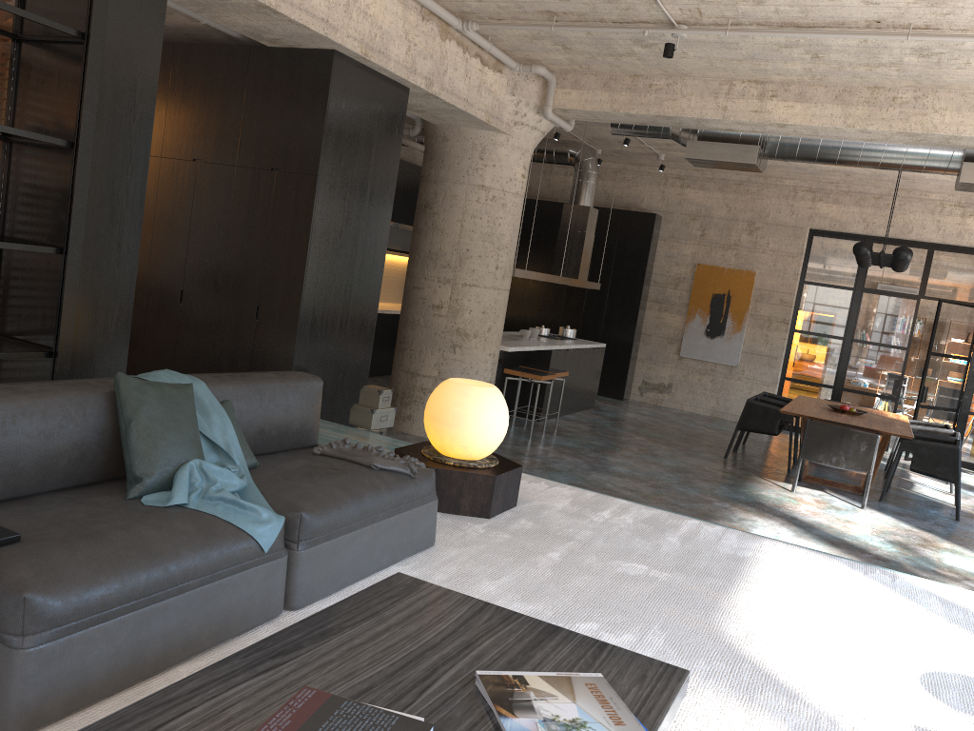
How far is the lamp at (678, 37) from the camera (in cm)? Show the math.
Opposite edges: (682, 26), (667, 58)
Real size ≈ 25.2 cm
Apparent size = √((682 − 667)² + (58 − 26)²) = 35 px
Focal length ≈ 840 px
Distance = focal length × real size / apparent size = 840 × 25.2 / 35 = 604.8 cm
